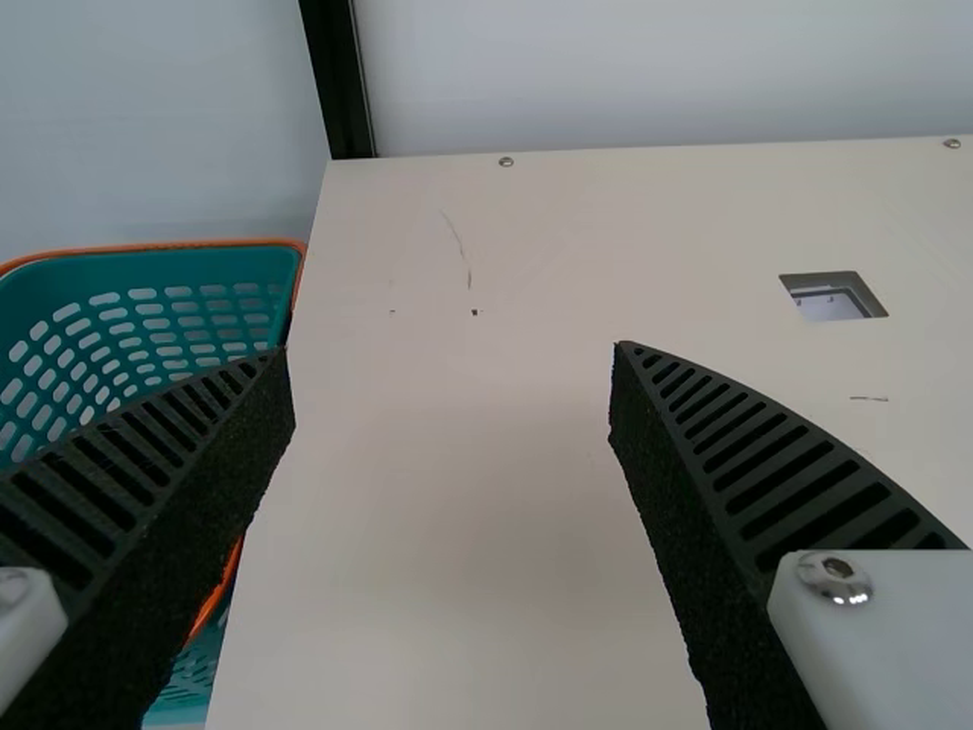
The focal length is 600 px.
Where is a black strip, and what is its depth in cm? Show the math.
Pixel: (339, 125)
Edge pixels: (317, 83), (363, 73)
Apparent size = sqrt((363 - 317)^2 + (83 - 73)^2) = 47 px
Actual size: about 4.1 cm
Depth = focal length * actual size / apparent size = 600 * 4.1 / 47 = 52.3 cm
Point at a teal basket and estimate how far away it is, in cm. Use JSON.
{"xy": [102, 327], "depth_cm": 57.4}
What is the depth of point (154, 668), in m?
0.084
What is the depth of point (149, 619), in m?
0.082
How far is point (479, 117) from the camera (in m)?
0.591
